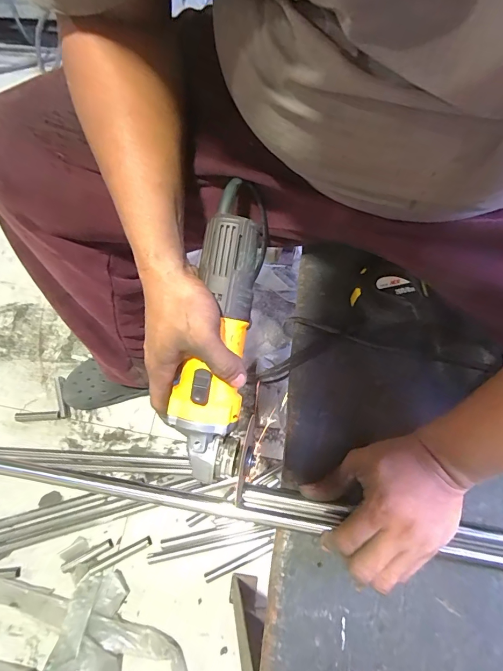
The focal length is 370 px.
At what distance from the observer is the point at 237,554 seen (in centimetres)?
70.7

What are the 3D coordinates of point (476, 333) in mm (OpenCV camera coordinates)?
(264, -2, 429)

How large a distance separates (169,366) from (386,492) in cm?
22.5

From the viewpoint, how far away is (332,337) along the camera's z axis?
0.44 m

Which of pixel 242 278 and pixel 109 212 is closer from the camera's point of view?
pixel 242 278

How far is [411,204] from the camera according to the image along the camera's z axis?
0.31 m

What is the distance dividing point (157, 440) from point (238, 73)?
0.70 m

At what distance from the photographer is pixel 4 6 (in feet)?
3.69

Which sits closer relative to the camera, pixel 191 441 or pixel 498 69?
pixel 498 69

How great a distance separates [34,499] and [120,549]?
0.22m

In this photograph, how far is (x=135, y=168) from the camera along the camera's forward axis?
0.32 metres

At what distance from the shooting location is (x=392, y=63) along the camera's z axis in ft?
0.71

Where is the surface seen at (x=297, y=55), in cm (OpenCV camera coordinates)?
(3.1, -19.0, 24.8)

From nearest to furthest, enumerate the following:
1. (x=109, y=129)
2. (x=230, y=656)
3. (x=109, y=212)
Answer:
(x=109, y=129) < (x=109, y=212) < (x=230, y=656)

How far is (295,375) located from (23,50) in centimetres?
152.5

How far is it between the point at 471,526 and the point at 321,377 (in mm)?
211

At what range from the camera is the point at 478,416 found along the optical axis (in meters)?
0.32

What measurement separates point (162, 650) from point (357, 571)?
1.763 feet

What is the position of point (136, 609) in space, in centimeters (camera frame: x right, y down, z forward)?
(-21.5, 51.1, 68.3)

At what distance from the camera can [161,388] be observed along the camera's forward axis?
0.36m

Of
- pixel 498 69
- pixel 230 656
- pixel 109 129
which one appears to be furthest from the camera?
pixel 230 656

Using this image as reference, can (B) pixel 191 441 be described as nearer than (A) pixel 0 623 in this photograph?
Yes

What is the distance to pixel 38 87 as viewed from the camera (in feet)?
1.23
